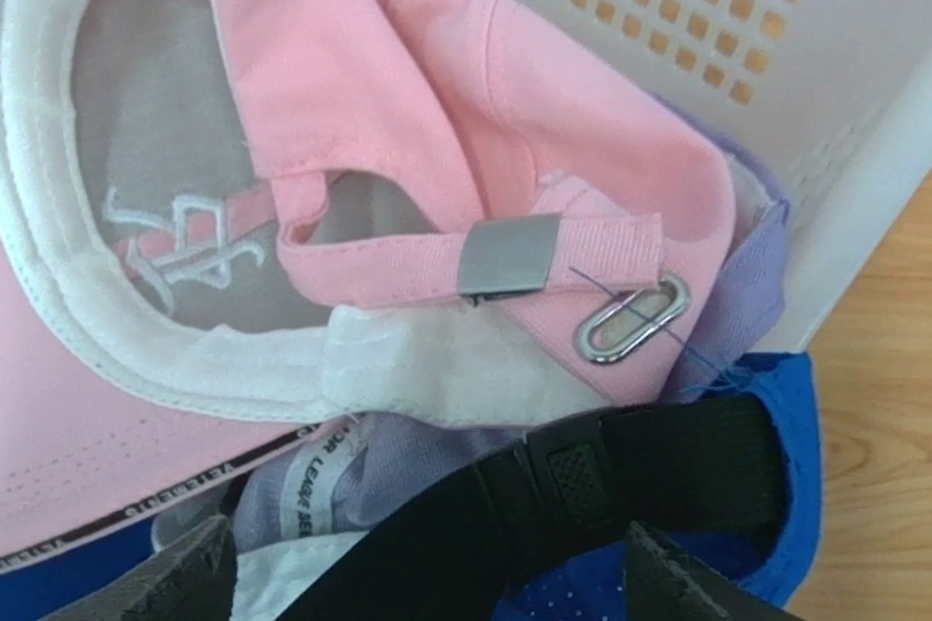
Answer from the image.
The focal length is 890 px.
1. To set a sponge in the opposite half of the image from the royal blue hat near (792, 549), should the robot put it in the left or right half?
left
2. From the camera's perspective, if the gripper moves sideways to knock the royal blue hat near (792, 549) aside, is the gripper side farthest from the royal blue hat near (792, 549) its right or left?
left
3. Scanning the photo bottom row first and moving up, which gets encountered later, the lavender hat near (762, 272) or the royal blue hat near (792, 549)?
the lavender hat
